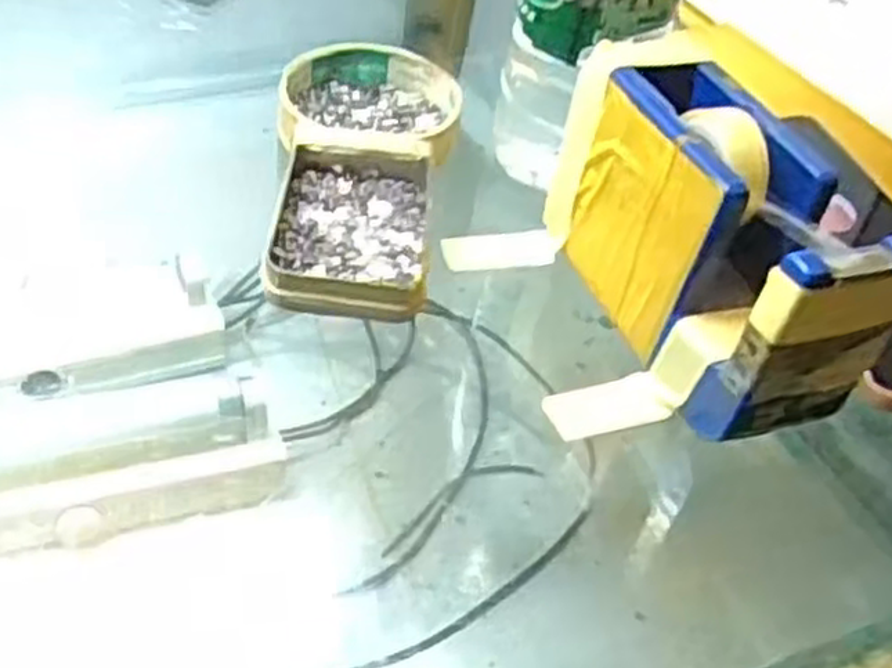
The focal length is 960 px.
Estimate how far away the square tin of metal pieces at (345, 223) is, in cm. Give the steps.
Opposite edges: (345, 152), (345, 316)
Physical span ≈ 6.5 cm
Span in pixels = 316 - 152 = 164 px
Distance = focal length * physical span / span in pixels = 960 * 6.5 / 164 = 38.0 cm
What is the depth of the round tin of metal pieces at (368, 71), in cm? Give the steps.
Opposite edges: (278, 99), (462, 106)
Physical span ≈ 8.5 cm
Span in pixels = sqrt((462 - 278)^2 + (106 - 99)^2) = 184 px
Distance = focal length * physical span / span in pixels = 960 * 8.5 / 184 = 44.3 cm
